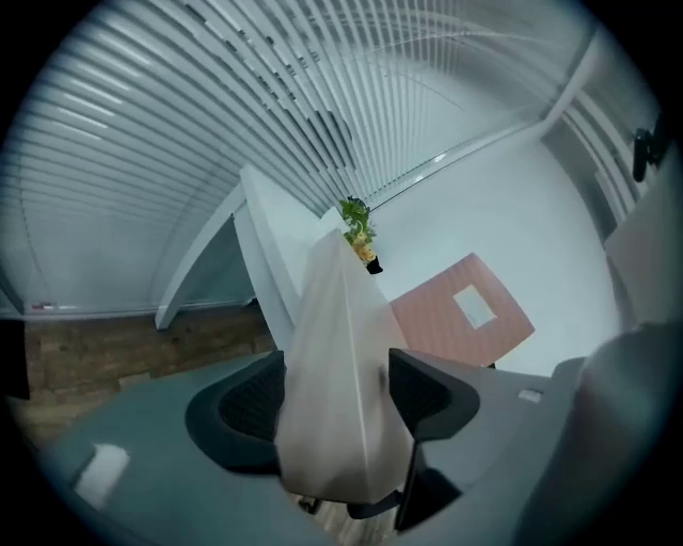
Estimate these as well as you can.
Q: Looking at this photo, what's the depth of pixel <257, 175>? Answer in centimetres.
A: About 25.6 cm.
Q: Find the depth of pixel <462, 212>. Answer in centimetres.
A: 80.4 cm from the camera.
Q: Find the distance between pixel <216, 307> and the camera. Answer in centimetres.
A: About 72.3 cm from the camera.
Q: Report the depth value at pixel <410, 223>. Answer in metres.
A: Close to 0.900 m.
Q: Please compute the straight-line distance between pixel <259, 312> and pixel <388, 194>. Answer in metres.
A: ~1.035 m
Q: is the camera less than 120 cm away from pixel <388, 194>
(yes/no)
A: yes
